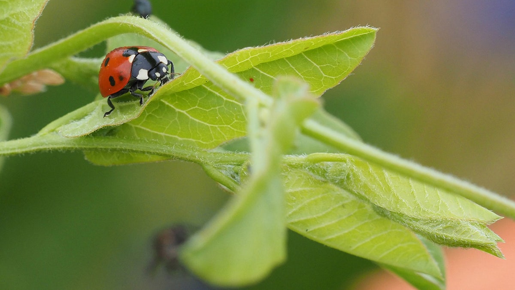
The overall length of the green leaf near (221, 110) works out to 1.2 inches.
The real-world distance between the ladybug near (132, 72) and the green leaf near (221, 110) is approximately 0.6 inches.
